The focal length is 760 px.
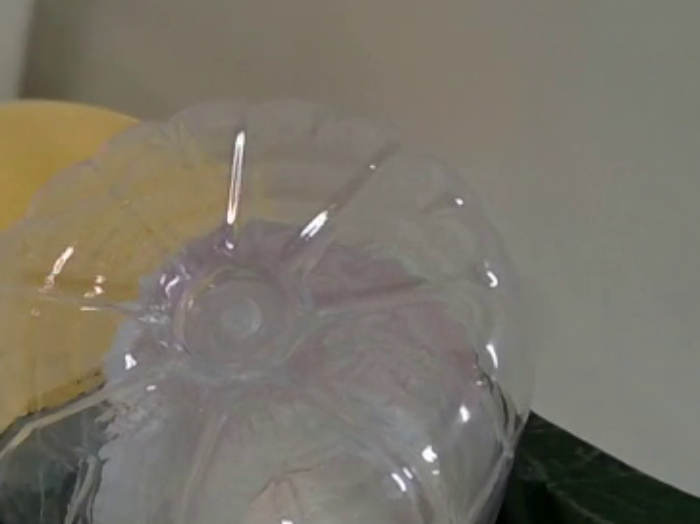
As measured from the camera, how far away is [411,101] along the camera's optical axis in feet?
1.642

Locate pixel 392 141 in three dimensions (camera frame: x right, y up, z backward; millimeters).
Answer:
(28, 81, -513)

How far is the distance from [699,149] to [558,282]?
127 mm

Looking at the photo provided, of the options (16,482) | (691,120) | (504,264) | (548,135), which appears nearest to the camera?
(16,482)

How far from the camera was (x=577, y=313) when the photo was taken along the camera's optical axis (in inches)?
20.65

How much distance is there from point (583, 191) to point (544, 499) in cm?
42.8

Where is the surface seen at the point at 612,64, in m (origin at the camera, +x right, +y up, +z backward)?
(0.150, 0.113, -0.438)

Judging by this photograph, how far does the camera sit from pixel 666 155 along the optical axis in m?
0.449

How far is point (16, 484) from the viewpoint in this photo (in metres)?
0.082

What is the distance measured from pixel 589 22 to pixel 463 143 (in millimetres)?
108

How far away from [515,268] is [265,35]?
23.7 cm

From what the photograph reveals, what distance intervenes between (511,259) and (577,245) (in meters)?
0.047

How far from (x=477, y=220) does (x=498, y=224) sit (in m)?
0.015

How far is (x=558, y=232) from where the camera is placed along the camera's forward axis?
501mm

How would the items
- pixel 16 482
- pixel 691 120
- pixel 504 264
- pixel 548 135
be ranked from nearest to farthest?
pixel 16 482
pixel 691 120
pixel 548 135
pixel 504 264

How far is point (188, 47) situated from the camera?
560mm

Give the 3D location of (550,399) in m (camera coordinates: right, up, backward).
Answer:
(0.152, -0.105, -0.572)

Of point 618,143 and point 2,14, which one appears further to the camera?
point 2,14

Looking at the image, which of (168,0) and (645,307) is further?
(168,0)

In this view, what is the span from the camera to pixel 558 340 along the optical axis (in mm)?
543

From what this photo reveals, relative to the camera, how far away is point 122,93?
61.3 centimetres

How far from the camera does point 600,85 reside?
0.446m
